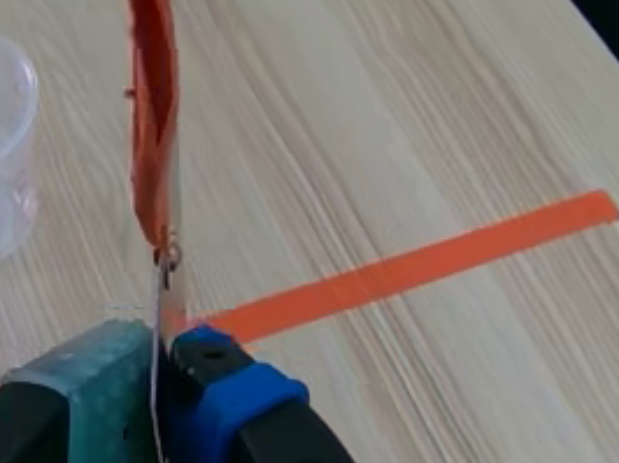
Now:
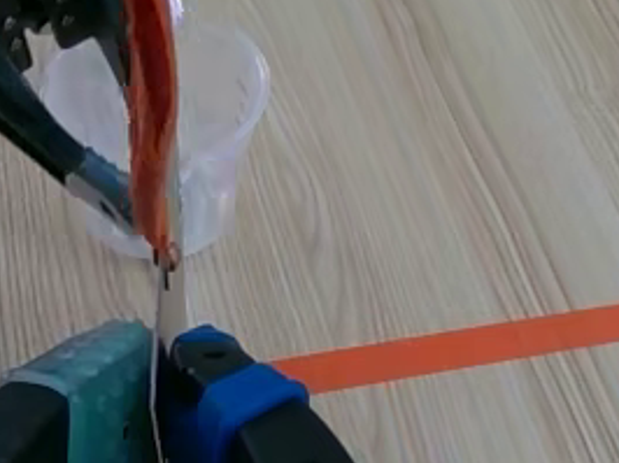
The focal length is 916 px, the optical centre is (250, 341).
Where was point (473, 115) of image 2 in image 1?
[271, 81]
